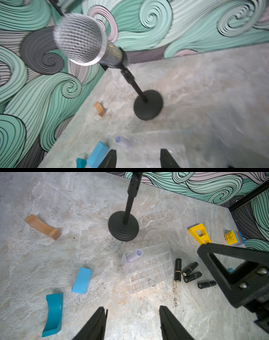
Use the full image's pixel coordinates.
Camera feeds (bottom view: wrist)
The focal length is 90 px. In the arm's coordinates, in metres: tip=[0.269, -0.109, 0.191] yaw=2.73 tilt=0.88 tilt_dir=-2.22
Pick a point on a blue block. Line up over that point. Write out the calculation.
Blue block: pixel (82, 280)
Where the gripper would land: (114, 302)
Error right in the image ≈ -0.085 m
Error up in the image ≈ 0.049 m
Image right, in the arm's axes = (cos(yaw), sin(yaw)) = (cos(2.73), sin(2.73)) = (-0.916, 0.400)
Image up, in the arm's axes = (-sin(yaw), cos(yaw)) = (-0.400, -0.916)
Move = error right · image right + error up · image up = -0.085 · (-0.916, 0.400) + 0.049 · (-0.400, -0.916) = (0.058, -0.079) m
New position = tip + move = (0.269, -0.109) + (0.058, -0.079) = (0.327, -0.188) m
Length of the move = √(0.058² + (-0.079)²) = 0.098 m
Lined up already (within 0.02 m)? 0.098 ≥ 0.02, so no
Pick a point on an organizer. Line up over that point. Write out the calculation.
Organizer: pixel (146, 268)
Where the gripper would land: (114, 302)
Error right in the image ≈ 0.102 m
Error up in the image ≈ 0.096 m
Image right, in the arm's axes = (cos(yaw), sin(yaw)) = (cos(2.73), sin(2.73)) = (-0.916, 0.400)
Image up, in the arm's axes = (-sin(yaw), cos(yaw)) = (-0.400, -0.916)
Move = error right · image right + error up · image up = 0.102 · (-0.916, 0.400) + 0.096 · (-0.400, -0.916) = (-0.132, -0.047) m
New position = tip + move = (0.269, -0.109) + (-0.132, -0.047) = (0.137, -0.156) m
Length of the move = √((-0.132)² + (-0.047)²) = 0.140 m
Lined up already (within 0.02 m)? 0.140 ≥ 0.02, so no
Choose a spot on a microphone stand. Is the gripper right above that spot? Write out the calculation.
Microphone stand: pixel (123, 230)
Where the gripper would land: (114, 302)
Error right in the image ≈ 0.014 m
Error up in the image ≈ 0.212 m
Image right, in the arm's axes = (cos(yaw), sin(yaw)) = (cos(2.73), sin(2.73)) = (-0.916, 0.400)
Image up, in the arm's axes = (-sin(yaw), cos(yaw)) = (-0.400, -0.916)
Move = error right · image right + error up · image up = 0.014 · (-0.916, 0.400) + 0.212 · (-0.400, -0.916) = (-0.098, -0.189) m
New position = tip + move = (0.269, -0.109) + (-0.098, -0.189) = (0.171, -0.298) m
Length of the move = √((-0.098)² + (-0.189)²) = 0.213 m
Lined up (within 0.02 m)? 0.213 ≥ 0.02, so no
